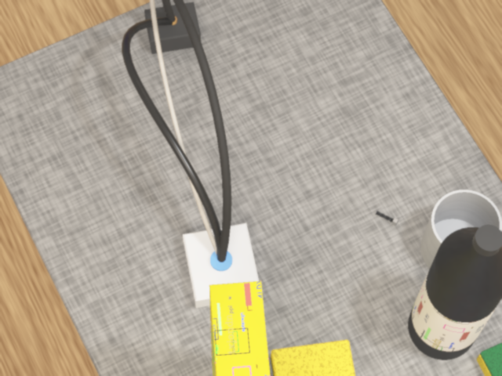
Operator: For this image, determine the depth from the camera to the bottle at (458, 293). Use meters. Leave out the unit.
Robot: 1.36
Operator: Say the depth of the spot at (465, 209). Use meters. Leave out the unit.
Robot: 1.61
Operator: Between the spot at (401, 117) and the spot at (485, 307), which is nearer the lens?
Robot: spot at (485, 307)
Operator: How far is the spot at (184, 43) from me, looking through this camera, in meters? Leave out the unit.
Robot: 1.73
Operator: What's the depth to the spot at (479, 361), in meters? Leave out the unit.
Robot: 1.56
